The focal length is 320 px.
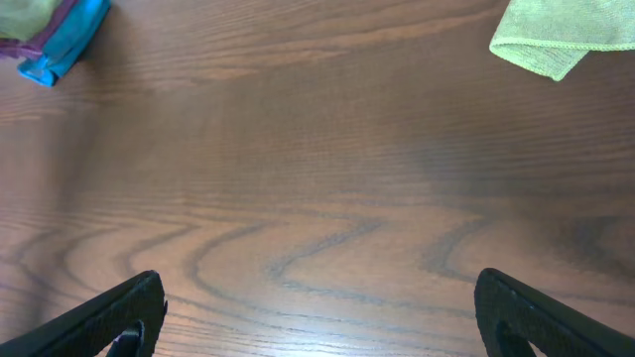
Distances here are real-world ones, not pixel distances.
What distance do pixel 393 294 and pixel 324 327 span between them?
0.06 m

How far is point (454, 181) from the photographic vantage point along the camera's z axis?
0.26 meters

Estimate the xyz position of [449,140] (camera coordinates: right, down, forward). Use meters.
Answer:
(0.116, -0.031, 0.274)

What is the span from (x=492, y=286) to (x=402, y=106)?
0.24 meters

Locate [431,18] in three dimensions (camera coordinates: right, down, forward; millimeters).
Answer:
(115, -156, 314)

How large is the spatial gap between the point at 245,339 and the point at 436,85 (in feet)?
0.94

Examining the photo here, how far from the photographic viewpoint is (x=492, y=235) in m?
0.24

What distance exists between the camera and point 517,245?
235mm

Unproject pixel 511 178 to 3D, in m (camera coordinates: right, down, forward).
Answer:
(0.153, 0.001, 0.249)

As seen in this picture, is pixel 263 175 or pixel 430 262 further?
pixel 263 175

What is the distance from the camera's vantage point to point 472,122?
0.890 ft

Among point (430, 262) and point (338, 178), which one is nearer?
point (430, 262)

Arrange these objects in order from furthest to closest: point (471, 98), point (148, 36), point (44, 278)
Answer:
point (148, 36) → point (44, 278) → point (471, 98)

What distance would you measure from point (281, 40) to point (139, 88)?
22.1cm

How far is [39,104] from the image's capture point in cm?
53.0

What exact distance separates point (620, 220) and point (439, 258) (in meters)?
0.12

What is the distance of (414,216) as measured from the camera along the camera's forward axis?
0.27 metres

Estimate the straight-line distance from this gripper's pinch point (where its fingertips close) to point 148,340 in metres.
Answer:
0.05

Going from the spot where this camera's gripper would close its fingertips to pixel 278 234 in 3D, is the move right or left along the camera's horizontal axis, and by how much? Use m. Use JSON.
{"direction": "left", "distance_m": 0.034}

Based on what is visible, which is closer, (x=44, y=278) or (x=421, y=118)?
(x=421, y=118)

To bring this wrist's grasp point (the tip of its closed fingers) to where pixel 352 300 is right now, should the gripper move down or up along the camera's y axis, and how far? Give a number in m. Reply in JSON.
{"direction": "down", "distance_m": 0.068}

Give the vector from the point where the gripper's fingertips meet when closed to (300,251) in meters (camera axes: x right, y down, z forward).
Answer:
(-0.013, 0.033, 0.199)

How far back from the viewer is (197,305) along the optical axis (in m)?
0.32

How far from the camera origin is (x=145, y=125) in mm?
420

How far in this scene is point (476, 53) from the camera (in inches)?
11.33

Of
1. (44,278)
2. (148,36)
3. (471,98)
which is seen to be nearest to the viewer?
(471,98)

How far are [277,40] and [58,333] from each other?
37.1 cm
